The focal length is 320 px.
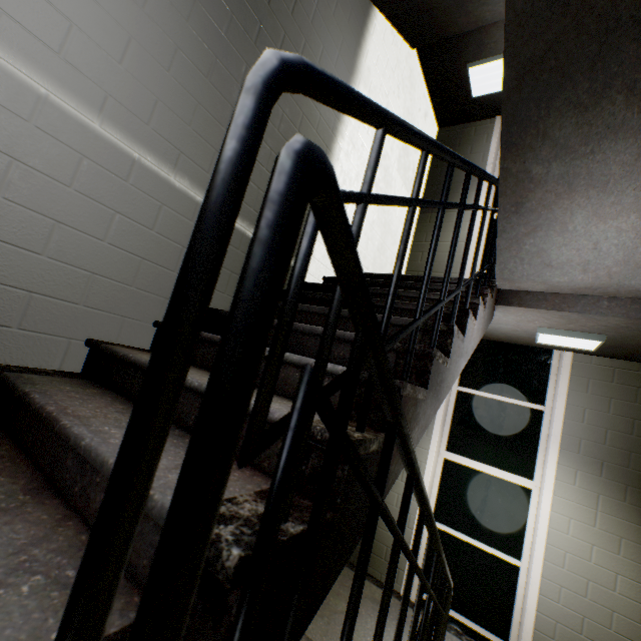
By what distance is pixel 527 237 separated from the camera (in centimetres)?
227

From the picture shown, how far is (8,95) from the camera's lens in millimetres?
1268

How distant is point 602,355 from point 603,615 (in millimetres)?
2531

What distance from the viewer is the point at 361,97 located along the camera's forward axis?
0.66 m

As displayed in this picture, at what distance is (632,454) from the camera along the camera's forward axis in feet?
10.8

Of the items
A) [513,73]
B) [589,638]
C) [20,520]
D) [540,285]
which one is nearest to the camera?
[20,520]

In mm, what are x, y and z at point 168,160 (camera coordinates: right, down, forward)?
(-860, -905, 1816)

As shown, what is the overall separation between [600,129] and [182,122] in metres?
2.29

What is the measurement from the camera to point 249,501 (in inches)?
28.0

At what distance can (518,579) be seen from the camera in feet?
11.8

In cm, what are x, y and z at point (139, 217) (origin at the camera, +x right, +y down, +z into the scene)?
(-98, -55, 173)

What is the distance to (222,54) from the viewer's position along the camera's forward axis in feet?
6.57

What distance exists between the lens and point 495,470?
3.96 meters

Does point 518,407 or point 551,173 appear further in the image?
point 518,407

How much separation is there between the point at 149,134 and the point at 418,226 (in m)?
4.31

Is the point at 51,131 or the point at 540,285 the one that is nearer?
the point at 51,131

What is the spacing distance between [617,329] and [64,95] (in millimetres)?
3904

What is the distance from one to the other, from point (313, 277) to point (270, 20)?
1.93 metres

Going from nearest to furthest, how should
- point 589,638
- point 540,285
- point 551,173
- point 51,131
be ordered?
1. point 51,131
2. point 551,173
3. point 540,285
4. point 589,638

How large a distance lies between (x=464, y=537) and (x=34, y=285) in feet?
16.0

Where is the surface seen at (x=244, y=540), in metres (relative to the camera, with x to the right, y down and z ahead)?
(-0.13, 0.38, 0.56)

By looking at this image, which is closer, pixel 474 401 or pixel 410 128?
pixel 410 128

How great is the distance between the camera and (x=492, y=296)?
267 cm
